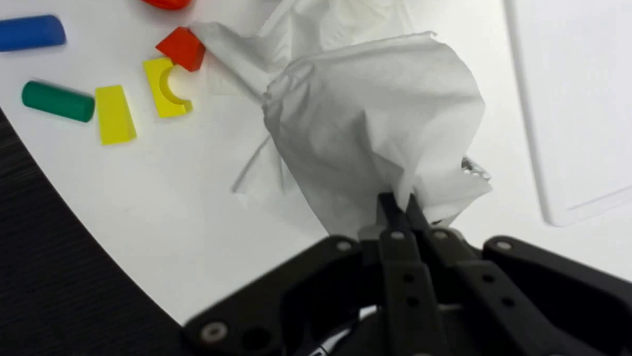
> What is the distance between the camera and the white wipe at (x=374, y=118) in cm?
Around 15.6 centimetres.
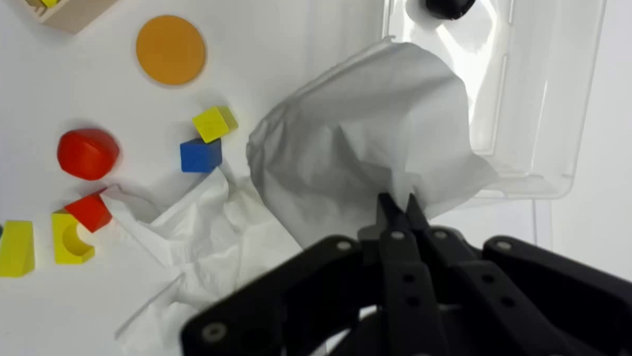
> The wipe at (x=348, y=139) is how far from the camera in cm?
It's about 16.1 centimetres away.
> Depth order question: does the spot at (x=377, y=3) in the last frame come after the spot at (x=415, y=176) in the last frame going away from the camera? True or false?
True.
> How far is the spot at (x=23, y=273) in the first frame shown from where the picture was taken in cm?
It's roughly 136.9 centimetres from the lens.
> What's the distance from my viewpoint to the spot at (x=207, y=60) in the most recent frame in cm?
Roughly 43.4 centimetres.
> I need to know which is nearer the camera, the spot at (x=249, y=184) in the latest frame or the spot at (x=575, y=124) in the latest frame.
Pretty sure it's the spot at (x=575, y=124) in the latest frame.
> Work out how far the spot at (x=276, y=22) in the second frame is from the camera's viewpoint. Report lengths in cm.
42.9 centimetres from the camera.
